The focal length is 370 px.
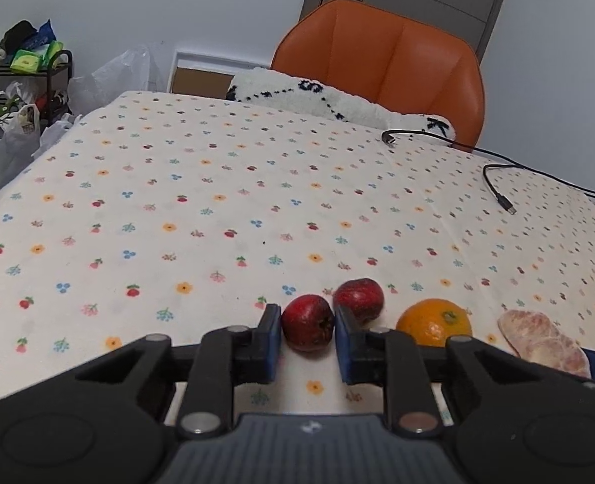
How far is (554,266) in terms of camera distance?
287 mm

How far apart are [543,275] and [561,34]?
131.1 cm

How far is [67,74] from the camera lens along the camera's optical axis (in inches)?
51.36

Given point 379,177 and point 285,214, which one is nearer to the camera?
point 285,214

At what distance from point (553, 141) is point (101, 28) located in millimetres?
1877

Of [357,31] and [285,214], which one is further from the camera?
[357,31]

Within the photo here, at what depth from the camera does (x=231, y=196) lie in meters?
0.252

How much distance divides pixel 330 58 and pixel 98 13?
1.201 meters

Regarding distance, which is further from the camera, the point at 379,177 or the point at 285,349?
the point at 379,177

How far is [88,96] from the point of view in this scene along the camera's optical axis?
1.213 meters

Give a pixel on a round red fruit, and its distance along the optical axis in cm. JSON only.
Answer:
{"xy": [308, 327], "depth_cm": 15.6}

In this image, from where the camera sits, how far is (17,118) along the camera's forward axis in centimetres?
105.3

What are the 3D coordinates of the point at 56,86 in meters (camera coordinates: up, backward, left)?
(0.653, -1.259, 1.047)

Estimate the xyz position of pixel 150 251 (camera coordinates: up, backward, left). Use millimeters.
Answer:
(-6, -193, 80)

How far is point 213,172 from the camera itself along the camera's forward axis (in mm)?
271

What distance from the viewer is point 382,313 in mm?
197

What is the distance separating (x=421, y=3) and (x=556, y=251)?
1.481 m

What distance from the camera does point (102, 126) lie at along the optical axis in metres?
0.291
